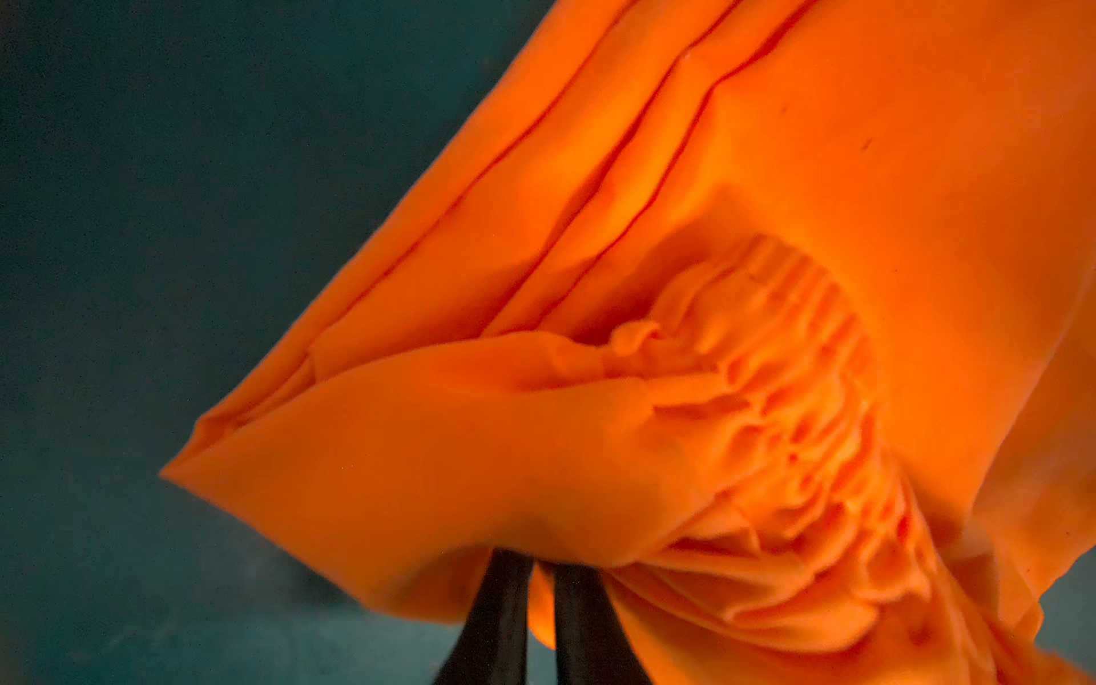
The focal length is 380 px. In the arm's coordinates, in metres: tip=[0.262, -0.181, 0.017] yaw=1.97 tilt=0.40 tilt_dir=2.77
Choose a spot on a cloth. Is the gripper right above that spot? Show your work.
Cloth: at (785, 148)
Going straight down, the gripper lands at: (544, 551)
Offset right in the picture ≈ 0.062 m
Offset up in the picture ≈ 0.092 m
Picture right, in the arm's axes = (cos(yaw), sin(yaw)) = (cos(1.97), sin(1.97)) = (-0.389, 0.921)
Picture up, in the arm's axes = (-sin(yaw), cos(yaw)) = (-0.921, -0.389)
Move = offset right × picture right + offset up × picture up = 0.062 × (-0.389, 0.921) + 0.092 × (-0.921, -0.389) = (-0.109, 0.021) m
New position = tip + move = (0.262, -0.181) + (-0.109, 0.021) = (0.153, -0.160) m
Length of the move = √((-0.109)² + 0.021²) = 0.111 m
Lined up (within 0.02 m)? 0.111 ≥ 0.02, so no
